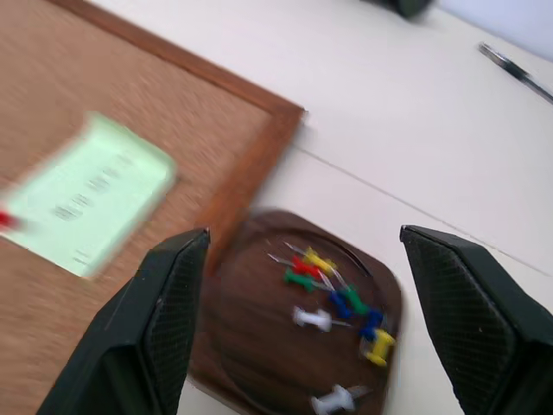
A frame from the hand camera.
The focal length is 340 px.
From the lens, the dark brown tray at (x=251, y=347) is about 14 centimeters away.
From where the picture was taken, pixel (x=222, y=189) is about 17 centimeters away.
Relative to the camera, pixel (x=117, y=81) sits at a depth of 20 centimeters.
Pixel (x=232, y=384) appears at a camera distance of 13 centimeters.
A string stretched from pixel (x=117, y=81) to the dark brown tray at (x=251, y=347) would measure 17 centimeters.
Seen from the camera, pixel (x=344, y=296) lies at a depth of 16 centimeters.
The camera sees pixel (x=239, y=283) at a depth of 15 centimeters.
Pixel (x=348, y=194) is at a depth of 21 centimeters.
